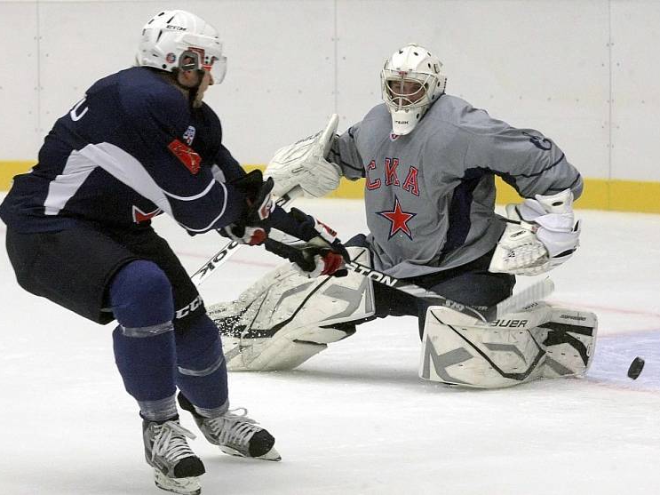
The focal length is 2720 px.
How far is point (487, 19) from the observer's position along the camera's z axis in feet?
50.1

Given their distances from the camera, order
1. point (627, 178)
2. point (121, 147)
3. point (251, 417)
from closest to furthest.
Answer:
point (121, 147) < point (251, 417) < point (627, 178)

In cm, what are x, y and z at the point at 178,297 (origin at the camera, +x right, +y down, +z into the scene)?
(-31, 10, 560)

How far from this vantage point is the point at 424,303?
7.63 meters

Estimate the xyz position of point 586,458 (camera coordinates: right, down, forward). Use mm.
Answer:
(542, 444, 5738)

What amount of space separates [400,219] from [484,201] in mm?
244

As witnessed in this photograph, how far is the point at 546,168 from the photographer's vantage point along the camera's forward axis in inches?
287

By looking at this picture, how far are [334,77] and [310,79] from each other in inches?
6.2

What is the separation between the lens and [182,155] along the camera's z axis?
5.11m

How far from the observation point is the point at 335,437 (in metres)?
6.21

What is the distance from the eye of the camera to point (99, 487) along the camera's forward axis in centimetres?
537

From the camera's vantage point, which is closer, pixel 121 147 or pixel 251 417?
pixel 121 147

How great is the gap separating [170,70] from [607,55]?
9394 millimetres

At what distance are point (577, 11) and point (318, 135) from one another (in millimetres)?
6731

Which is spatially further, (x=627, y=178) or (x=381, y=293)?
(x=627, y=178)

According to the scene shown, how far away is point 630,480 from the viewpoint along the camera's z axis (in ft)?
17.6

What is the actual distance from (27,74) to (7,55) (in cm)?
17

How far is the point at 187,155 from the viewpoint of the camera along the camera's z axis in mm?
5121

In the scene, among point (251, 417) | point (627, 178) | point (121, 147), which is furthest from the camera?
point (627, 178)

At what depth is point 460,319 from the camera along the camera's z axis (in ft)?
23.8

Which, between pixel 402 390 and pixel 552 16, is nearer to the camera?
pixel 402 390

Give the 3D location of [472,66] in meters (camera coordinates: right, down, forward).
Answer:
(0.81, -1.03, 15.44)

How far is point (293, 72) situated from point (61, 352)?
323 inches
